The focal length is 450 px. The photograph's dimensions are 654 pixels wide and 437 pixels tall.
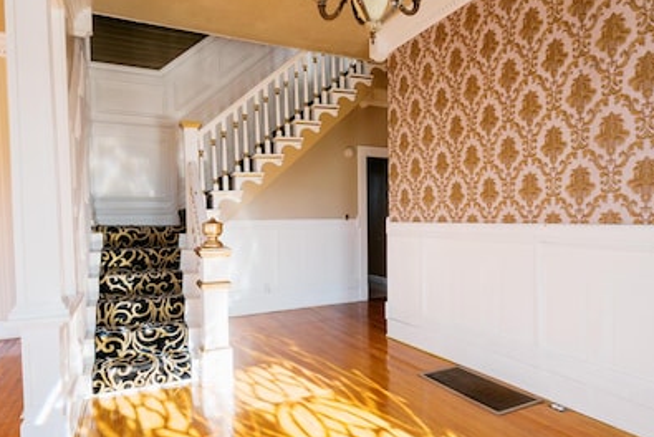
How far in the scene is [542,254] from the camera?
9.07 ft

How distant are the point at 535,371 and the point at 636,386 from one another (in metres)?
0.64

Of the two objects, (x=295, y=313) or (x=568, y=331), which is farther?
(x=295, y=313)

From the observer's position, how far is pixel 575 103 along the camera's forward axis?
256 cm

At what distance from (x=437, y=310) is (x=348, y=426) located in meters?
1.49

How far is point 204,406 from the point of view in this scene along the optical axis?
279cm

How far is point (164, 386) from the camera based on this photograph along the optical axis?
10.4 ft

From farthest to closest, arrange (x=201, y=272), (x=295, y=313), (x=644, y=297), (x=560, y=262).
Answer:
(x=295, y=313) > (x=201, y=272) > (x=560, y=262) > (x=644, y=297)

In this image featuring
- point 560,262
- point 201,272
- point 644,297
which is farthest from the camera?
point 201,272

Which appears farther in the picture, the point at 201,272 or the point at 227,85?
the point at 227,85

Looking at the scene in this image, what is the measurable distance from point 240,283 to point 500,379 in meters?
3.37

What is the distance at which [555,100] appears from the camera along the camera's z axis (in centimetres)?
267

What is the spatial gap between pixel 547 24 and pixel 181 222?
436cm

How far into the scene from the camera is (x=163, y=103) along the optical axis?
5.62m

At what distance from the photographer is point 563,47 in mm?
2620

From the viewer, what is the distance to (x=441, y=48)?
3637 millimetres

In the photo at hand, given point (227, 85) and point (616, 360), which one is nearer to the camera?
point (616, 360)

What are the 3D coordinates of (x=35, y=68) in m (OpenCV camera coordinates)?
(-1.43, -0.73, 2.35)

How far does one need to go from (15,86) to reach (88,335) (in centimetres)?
181

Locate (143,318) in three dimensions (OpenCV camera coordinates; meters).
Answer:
(-1.39, 0.77, 3.47)

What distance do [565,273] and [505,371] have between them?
0.84 meters

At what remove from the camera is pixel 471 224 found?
10.9 feet

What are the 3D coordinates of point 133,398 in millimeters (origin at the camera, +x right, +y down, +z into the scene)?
(-1265, 1184, 2986)
